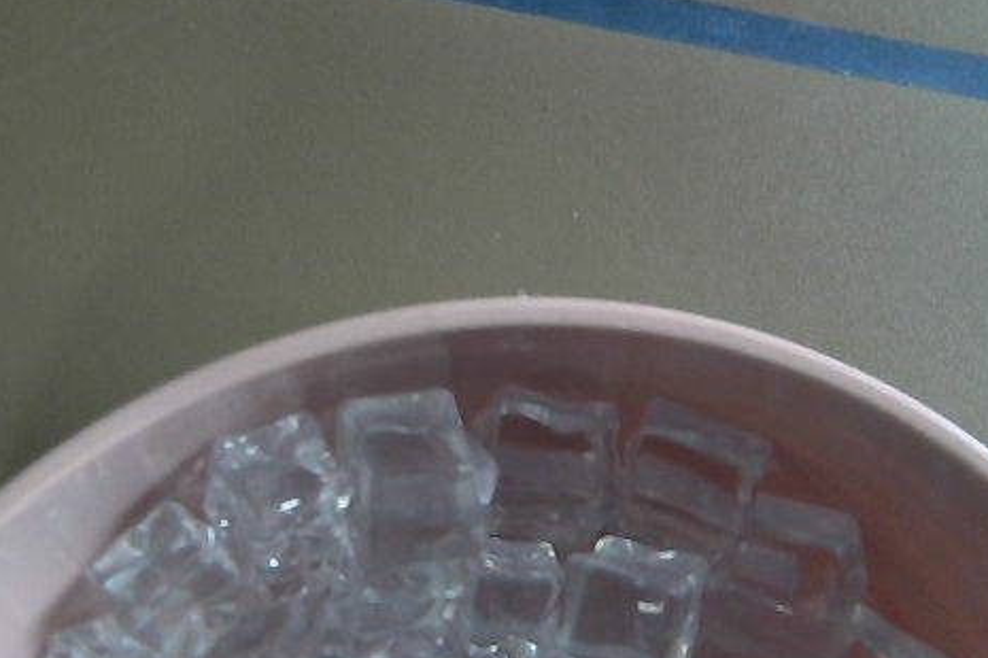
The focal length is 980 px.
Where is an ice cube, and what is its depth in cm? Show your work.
Pixel: (689, 472)
Endpoints: (661, 547), (711, 420)
Span in the image = sqrt((711 - 661)^2 + (547 - 420)^2) = 136 px
Actual span: about 2.4 cm
Distance from the camera = focal length * actual span / span in the image = 980 * 2.4 / 136 = 17.3 cm
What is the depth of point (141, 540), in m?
0.162
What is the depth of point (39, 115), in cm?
21.5
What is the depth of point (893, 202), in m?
0.231
